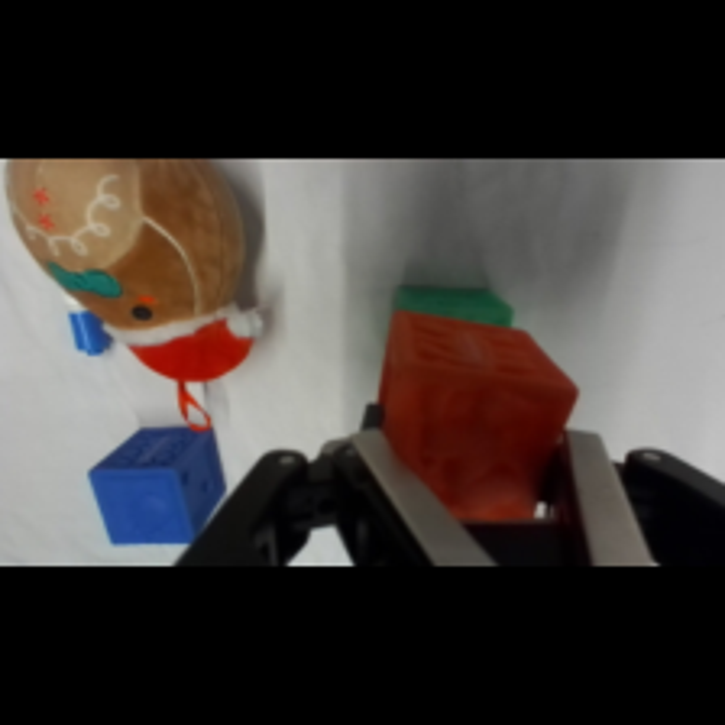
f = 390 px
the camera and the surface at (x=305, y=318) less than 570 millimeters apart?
Yes
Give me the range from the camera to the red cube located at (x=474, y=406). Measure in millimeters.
I'd say 113 millimeters.
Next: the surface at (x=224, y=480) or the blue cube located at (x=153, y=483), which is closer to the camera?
The blue cube located at (x=153, y=483) is nearer.
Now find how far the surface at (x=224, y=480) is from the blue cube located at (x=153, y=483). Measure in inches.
2.3 inches
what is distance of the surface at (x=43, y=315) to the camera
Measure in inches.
The depth is 9.9 inches.
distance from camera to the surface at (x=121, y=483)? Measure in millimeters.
I'd estimate 232 millimeters.
